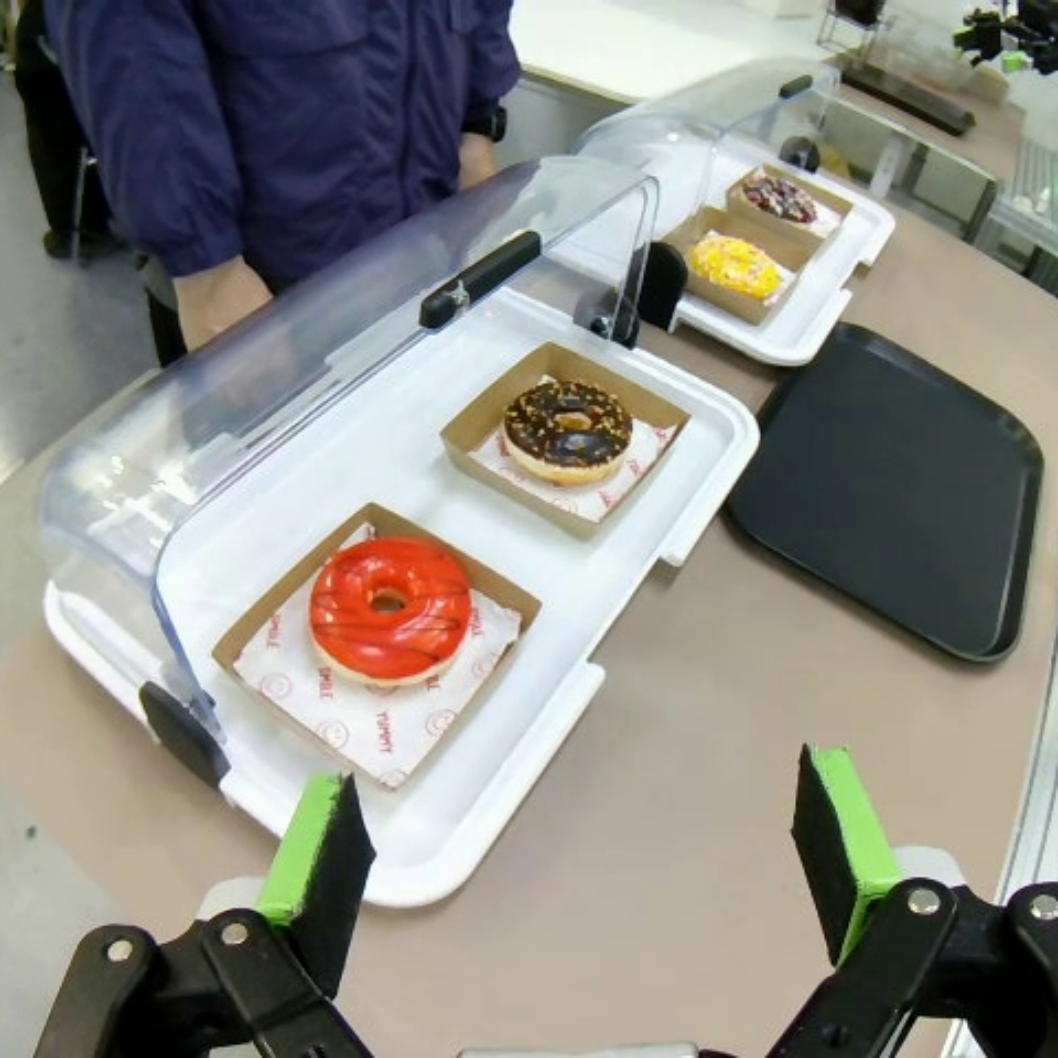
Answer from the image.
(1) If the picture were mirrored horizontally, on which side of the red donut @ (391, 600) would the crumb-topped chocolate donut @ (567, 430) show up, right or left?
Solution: left
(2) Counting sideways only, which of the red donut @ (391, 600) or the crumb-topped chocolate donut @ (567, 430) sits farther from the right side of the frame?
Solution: the red donut
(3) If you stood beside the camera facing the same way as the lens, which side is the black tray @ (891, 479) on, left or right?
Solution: right
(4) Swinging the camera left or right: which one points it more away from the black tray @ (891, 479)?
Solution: left
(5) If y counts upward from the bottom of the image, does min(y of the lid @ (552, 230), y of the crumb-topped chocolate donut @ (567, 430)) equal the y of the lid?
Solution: no
